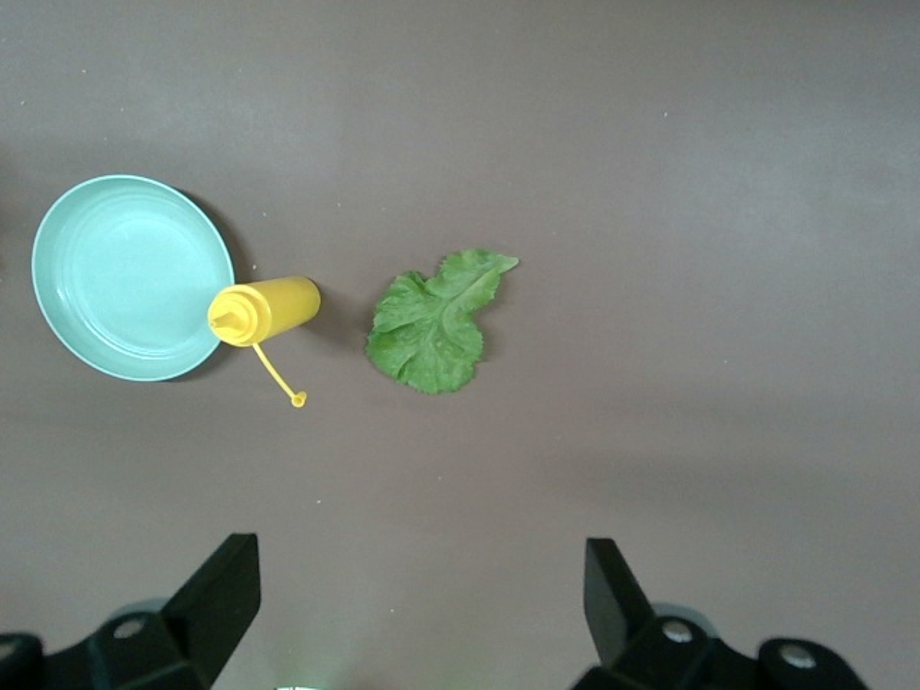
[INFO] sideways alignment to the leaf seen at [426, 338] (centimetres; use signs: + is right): -2
